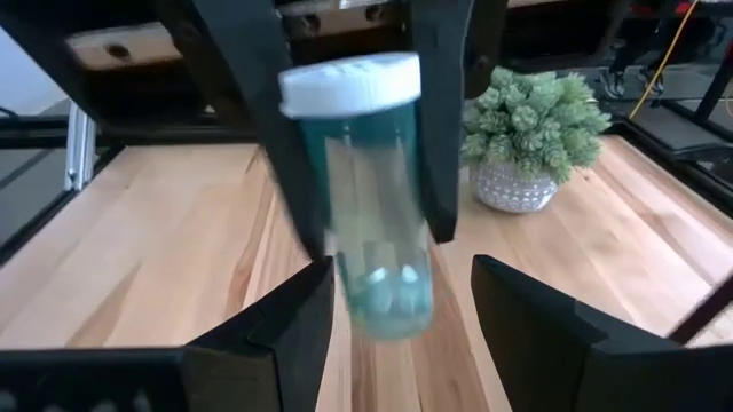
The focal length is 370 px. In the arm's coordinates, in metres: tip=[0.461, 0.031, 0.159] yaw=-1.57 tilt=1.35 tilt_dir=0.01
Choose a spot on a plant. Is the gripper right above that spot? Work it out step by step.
Plant: pixel (535, 121)
Spot straight below the gripper: (410, 269)
Offset right in the picture ≈ 0.127 m
Offset up in the picture ≈ 0.229 m
Picture right, in the arm's axes = (cos(yaw), sin(yaw)) = (cos(-1.57), sin(-1.57)) = (0.001, -1.000)
Picture up, in the arm's axes = (-sin(yaw), cos(yaw)) = (1.000, 0.001)
Move = offset right * picture right + offset up * picture up = 0.127 * (0.001, -1.000) + 0.229 * (1.000, 0.001) = (0.229, -0.127) m
Target = tip + move = (0.461, 0.031) + (0.229, -0.127) = (0.690, -0.096) m
Length of the move = sqrt(0.229^2 + (-0.127)^2) = 0.262 m
Lined up (within 0.02 m)? 0.262 >= 0.02, so no
